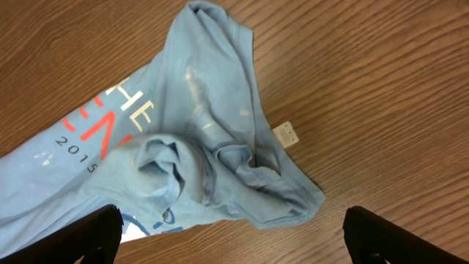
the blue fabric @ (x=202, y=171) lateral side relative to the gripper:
Left.
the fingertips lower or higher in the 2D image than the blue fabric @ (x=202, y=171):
Lower.
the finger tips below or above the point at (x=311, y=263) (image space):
Above.
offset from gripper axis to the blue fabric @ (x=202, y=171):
Left: 3.1 cm, then down: 6.7 cm.
